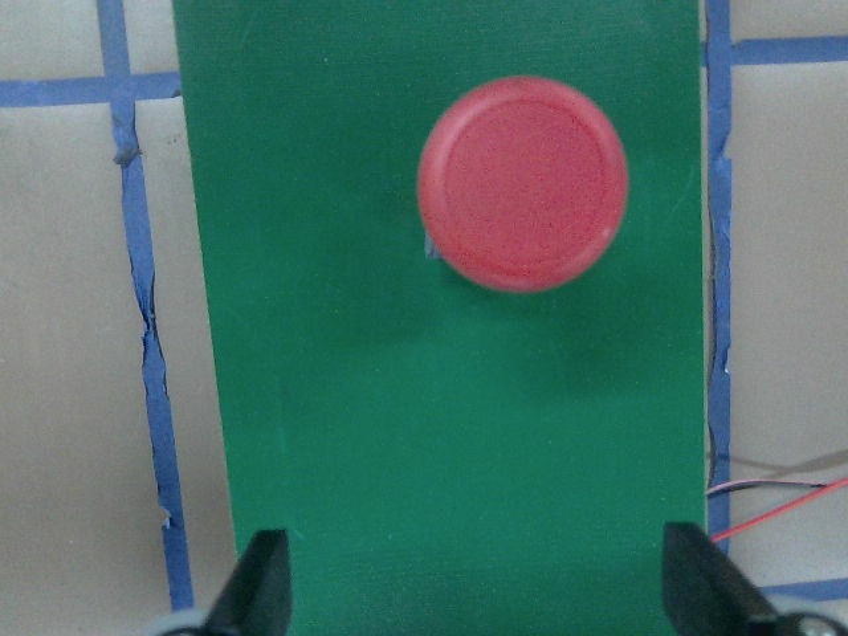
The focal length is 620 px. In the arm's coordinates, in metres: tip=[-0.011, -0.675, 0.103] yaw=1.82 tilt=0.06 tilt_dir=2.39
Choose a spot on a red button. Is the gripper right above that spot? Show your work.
Red button: at (522, 171)
Going straight down, the gripper lands at: (460, 494)
Offset right in the image ≈ 0.015 m
Offset up in the image ≈ 0.095 m
Image right, in the arm's axes = (cos(yaw), sin(yaw)) = (cos(1.82), sin(1.82)) = (-0.247, 0.969)
Image up, in the arm's axes = (-sin(yaw), cos(yaw)) = (-0.969, -0.247)
Move = offset right × image right + offset up × image up = 0.015 × (-0.247, 0.969) + 0.095 × (-0.969, -0.247) = (-0.096, -0.009) m
Goal = tip + move = (-0.011, -0.675) + (-0.096, -0.009) = (-0.107, -0.684) m
Length of the move = √((-0.096)² + (-0.009)²) = 0.096 m
Lined up (within 0.02 m)? 0.096 ≥ 0.02, so no
